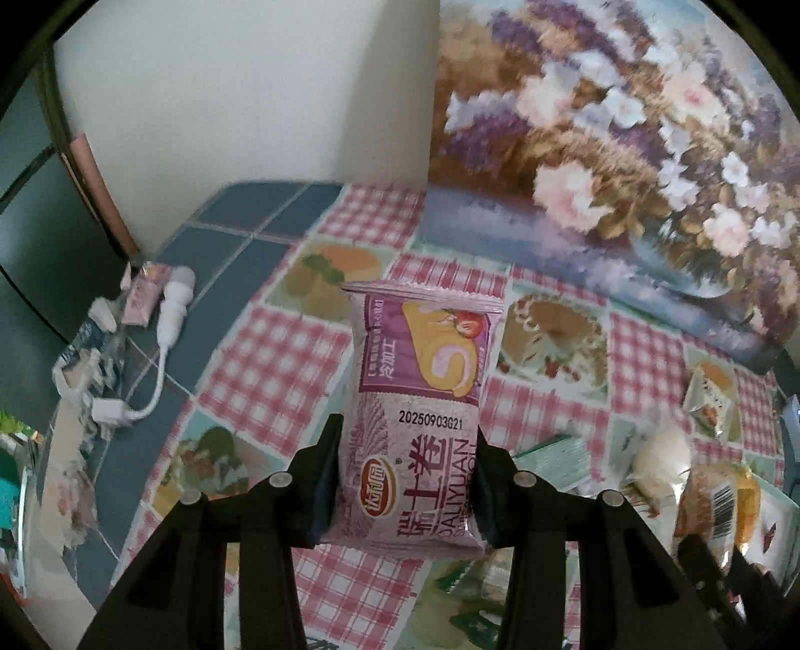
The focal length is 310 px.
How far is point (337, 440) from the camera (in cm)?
9.4
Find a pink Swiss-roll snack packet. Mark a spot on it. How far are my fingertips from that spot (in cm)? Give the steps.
Where the fingertips would meet: at (398, 423), depth ≈ 13.1 cm
Pink Swiss-roll snack packet: at (423, 341), depth ≈ 9.3 cm
Forward = object depth - fingertip depth = 9.3 - 13.1 = -3.8 cm
Right of the fingertips ≈ 0.8 cm
Down from the fingertips ≈ -3.5 cm
Straight-line distance = √(forward² + right² + down²) = √((-3.8)² + 0.8² + (-3.5)²) = 5.2 cm
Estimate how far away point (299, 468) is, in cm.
8.0
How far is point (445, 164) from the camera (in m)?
0.278
